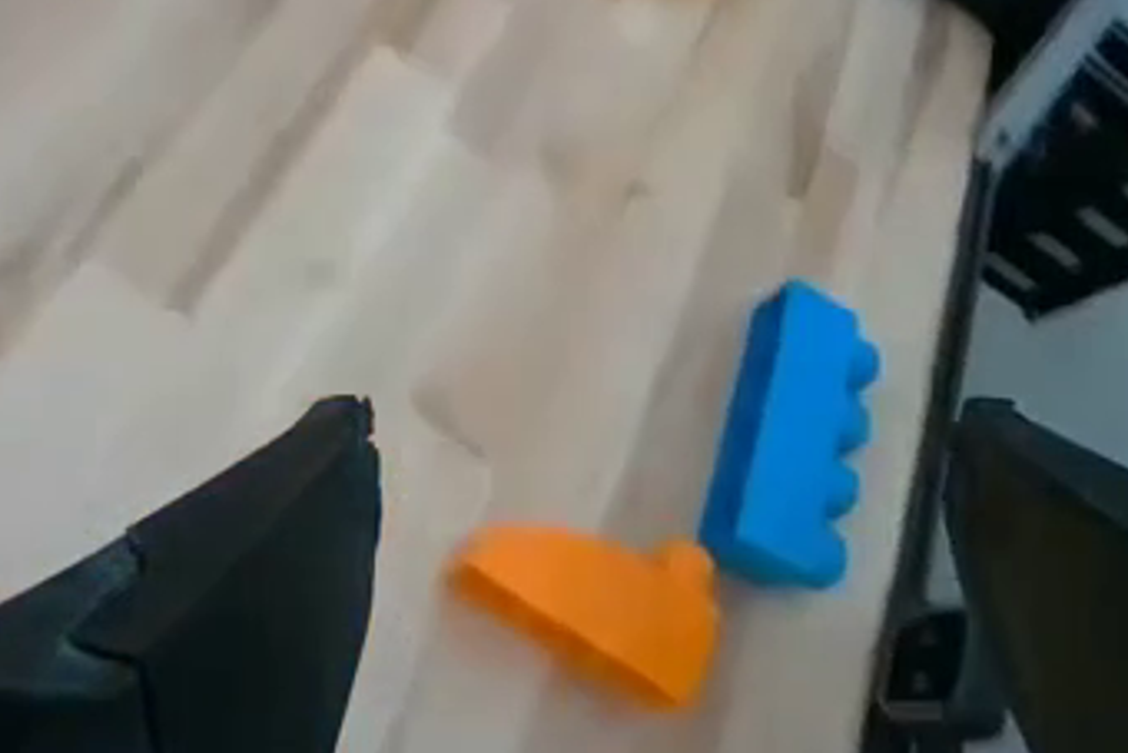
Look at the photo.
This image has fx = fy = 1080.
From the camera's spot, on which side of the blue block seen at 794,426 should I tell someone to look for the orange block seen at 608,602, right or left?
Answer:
left
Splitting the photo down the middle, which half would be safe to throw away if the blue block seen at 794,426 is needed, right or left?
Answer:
left
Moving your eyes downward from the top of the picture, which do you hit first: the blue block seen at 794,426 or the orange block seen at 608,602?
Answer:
the blue block
